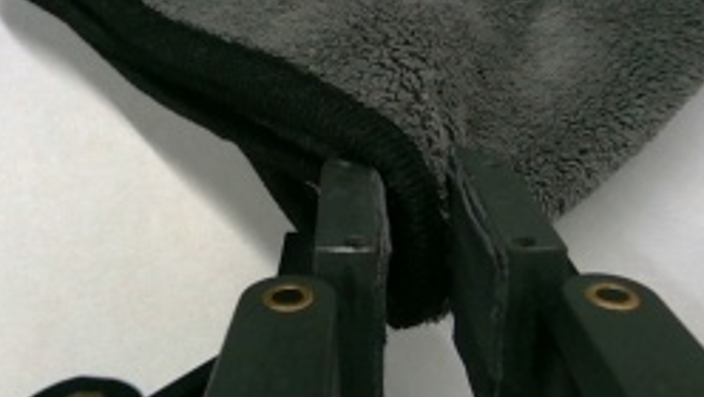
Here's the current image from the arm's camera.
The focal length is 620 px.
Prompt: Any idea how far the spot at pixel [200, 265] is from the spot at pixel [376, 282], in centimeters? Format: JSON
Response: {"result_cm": 7.7}

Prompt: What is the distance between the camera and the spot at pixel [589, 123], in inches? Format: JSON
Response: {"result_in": 4.8}

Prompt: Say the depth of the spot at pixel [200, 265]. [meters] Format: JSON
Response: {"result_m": 0.142}

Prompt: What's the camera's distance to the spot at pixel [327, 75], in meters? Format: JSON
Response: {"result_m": 0.118}

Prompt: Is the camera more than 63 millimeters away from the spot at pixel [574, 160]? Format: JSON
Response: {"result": true}

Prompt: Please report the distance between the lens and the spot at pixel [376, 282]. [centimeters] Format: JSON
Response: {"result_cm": 7.5}

